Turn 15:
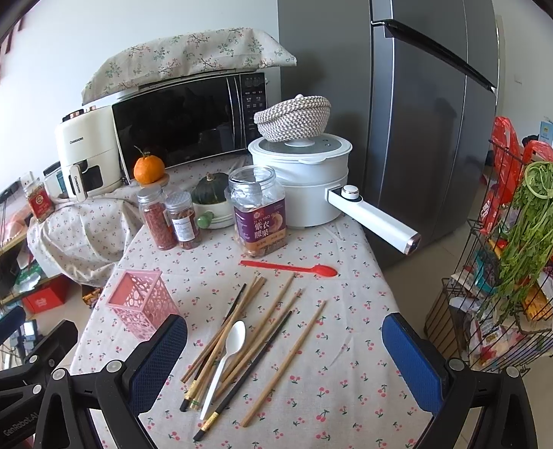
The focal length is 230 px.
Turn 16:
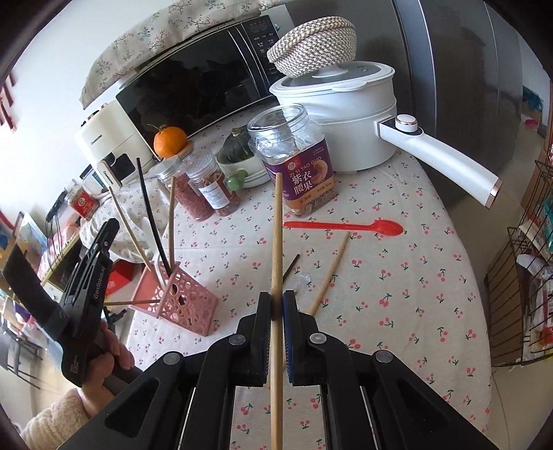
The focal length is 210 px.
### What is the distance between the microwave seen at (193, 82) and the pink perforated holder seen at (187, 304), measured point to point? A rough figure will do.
Approximately 513 millimeters.

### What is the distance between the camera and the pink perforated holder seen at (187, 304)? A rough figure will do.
Approximately 252 millimeters.

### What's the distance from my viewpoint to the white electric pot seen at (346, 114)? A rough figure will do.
Approximately 264 millimeters.

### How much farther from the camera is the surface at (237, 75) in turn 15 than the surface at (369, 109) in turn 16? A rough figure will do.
310 millimeters.

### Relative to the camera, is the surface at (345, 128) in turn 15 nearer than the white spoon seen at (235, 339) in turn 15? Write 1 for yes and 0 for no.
0

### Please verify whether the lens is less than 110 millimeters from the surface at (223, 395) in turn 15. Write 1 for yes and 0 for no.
0

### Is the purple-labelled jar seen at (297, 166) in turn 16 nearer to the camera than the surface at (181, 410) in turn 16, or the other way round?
The surface at (181, 410) in turn 16.

